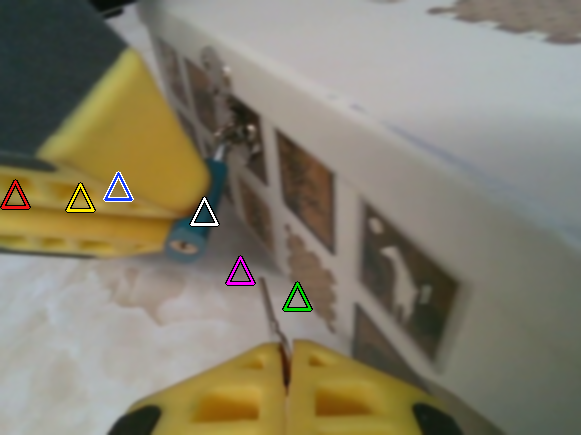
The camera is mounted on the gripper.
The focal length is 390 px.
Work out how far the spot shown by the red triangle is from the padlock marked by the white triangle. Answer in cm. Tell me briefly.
The distance is about 4.5 cm.
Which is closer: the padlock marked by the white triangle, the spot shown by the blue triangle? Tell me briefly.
The spot shown by the blue triangle sits closer.
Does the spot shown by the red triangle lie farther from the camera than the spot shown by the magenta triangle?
no
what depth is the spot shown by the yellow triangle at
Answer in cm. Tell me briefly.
Approximately 9.1 cm.
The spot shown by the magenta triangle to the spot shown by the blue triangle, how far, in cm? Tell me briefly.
Looks like 10.7 cm.
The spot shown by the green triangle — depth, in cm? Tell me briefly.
16.9 cm.
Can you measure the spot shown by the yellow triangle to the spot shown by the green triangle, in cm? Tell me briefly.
It's about 10.2 cm.
